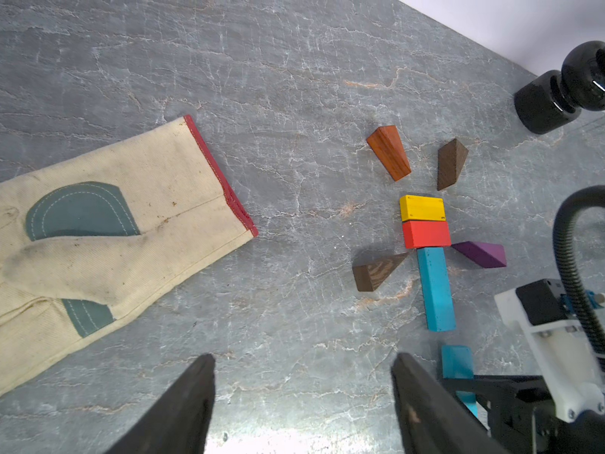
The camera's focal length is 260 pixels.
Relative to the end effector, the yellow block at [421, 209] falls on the right.
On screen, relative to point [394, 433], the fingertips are higher.
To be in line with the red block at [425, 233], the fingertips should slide 15.5 cm to the right.
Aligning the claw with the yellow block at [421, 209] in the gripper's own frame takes 15.2 cm to the right and 4.1 cm down.
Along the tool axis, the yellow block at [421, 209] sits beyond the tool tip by 23.0 cm.
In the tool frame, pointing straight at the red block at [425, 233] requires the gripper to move down.
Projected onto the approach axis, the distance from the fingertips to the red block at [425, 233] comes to 21.1 cm.
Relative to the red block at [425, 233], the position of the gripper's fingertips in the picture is lower.
